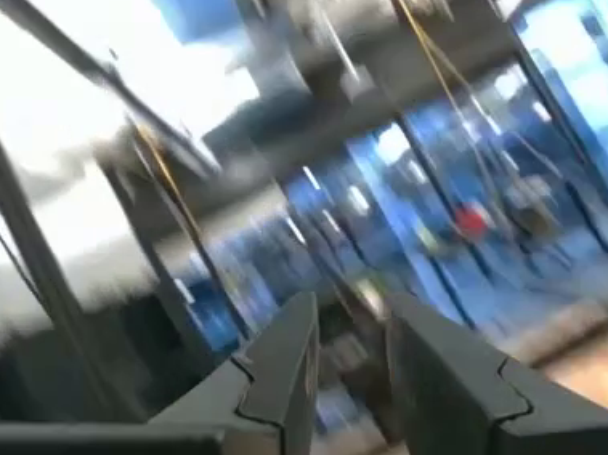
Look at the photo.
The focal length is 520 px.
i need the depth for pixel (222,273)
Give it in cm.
375.6 cm
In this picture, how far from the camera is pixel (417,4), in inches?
157.2 in
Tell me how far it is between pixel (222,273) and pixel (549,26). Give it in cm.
304.9 cm
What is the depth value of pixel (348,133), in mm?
3967 mm
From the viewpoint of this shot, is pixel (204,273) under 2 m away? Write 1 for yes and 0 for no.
0
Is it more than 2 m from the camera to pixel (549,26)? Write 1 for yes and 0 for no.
1
